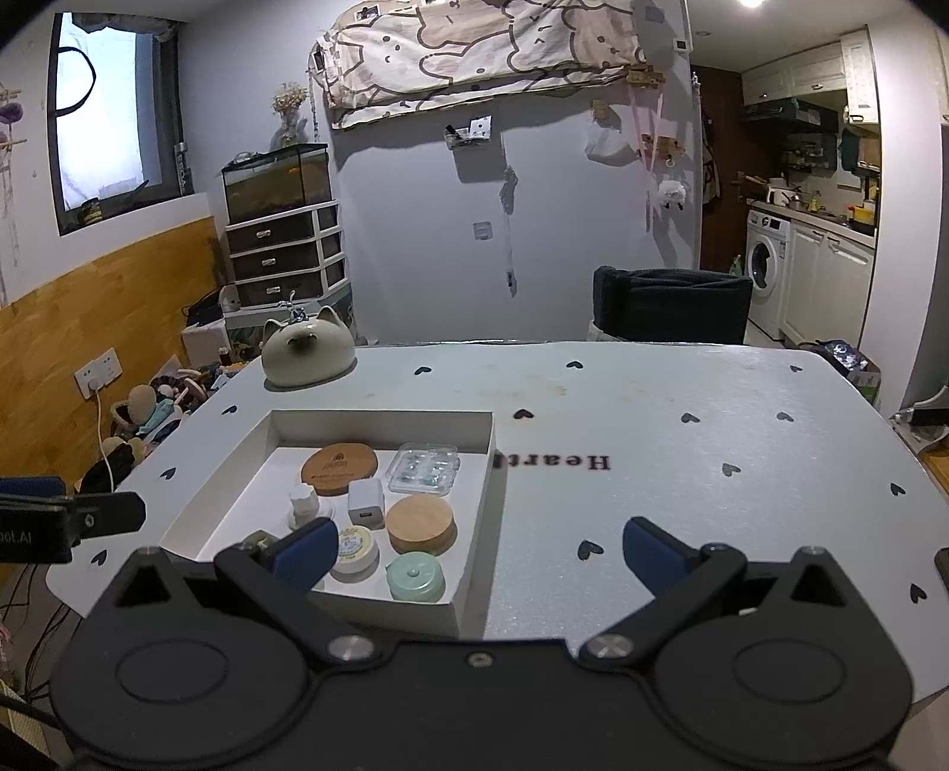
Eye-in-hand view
Query: Placing ten identical items end to end, which would make the shorter row: ten of the wooden round lid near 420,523 or the ceramic cat-shaped pot near 314,349?
[a] the ceramic cat-shaped pot
[b] the wooden round lid
Result: b
Query: If the goal is to get the ceramic cat-shaped pot near 314,349 farther from the photo's vertical midline, should I tap its left or right side?
[a] left
[b] right
Result: b
Query: If the ceramic cat-shaped pot near 314,349 and the wooden round lid were each laid flat in a case, which would need the longer case, the ceramic cat-shaped pot near 314,349 or the wooden round lid?
[a] the wooden round lid
[b] the ceramic cat-shaped pot
Result: b
Query: Suppose a robot drags the ceramic cat-shaped pot near 314,349 a little to the left. Relative to the image, is that toward the centre or away from the centre?
[a] toward the centre
[b] away from the centre
Result: b
